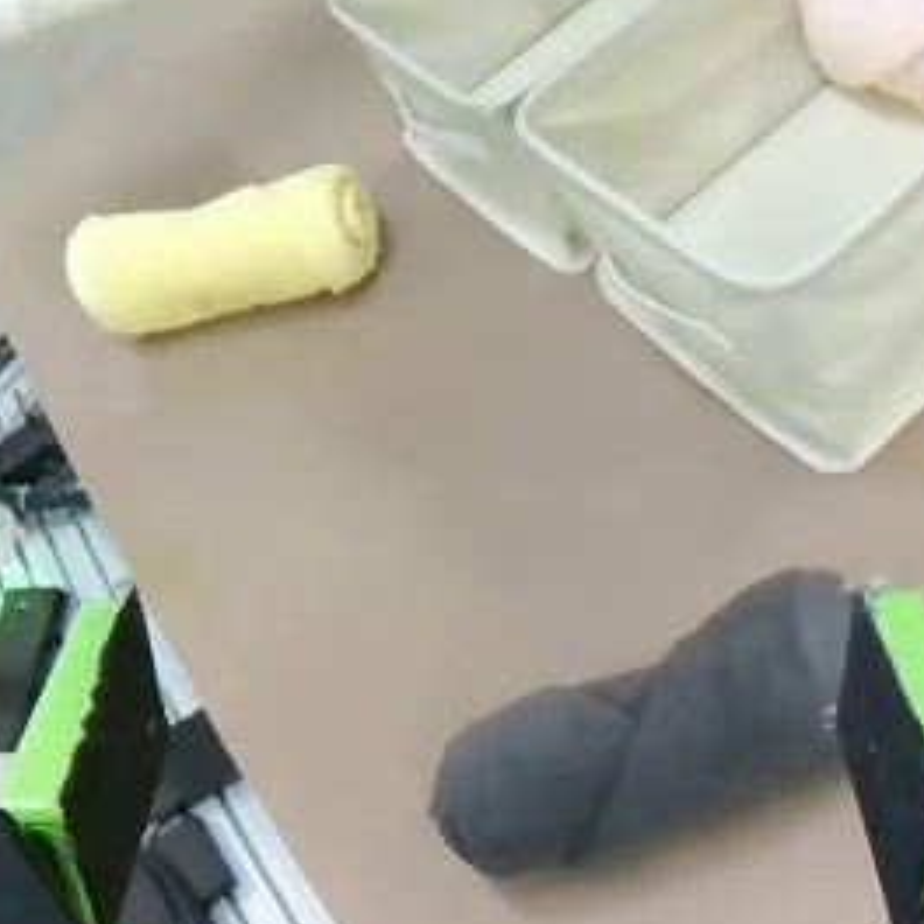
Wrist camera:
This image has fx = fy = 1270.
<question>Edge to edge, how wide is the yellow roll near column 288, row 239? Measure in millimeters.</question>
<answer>75</answer>
